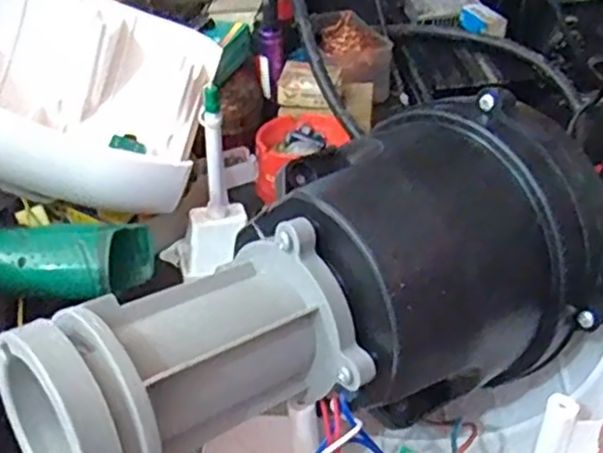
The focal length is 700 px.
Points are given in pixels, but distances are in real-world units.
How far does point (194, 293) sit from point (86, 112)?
0.328 metres

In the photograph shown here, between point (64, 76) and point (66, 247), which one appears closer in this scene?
point (66, 247)

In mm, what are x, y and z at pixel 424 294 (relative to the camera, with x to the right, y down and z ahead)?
(46, 26, 259)

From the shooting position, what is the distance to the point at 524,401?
14.61 inches

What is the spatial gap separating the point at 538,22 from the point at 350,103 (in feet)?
0.647

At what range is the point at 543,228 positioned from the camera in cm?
29.3

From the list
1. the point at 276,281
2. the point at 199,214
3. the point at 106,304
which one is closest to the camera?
the point at 106,304

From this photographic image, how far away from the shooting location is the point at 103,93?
0.558m

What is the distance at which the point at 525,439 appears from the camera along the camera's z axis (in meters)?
0.355

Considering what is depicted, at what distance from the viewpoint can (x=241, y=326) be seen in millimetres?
258

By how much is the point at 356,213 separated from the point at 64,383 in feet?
0.393

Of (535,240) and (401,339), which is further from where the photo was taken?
(535,240)

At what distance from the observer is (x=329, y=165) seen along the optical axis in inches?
12.65

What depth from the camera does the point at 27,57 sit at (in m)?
0.542

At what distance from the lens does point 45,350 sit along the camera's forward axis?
20.9 cm

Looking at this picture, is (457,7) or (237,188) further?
(457,7)

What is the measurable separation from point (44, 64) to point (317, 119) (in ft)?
0.735

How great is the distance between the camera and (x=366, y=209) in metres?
0.267

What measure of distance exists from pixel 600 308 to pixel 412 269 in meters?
0.105

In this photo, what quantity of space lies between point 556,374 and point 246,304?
0.622 feet

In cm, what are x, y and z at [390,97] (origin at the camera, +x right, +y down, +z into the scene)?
(9.0, -12.9, 71.8)

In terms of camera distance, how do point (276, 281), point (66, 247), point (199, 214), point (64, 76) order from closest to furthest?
1. point (276, 281)
2. point (66, 247)
3. point (199, 214)
4. point (64, 76)

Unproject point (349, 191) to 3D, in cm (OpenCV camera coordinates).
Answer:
(1.8, -1.3, 27.1)
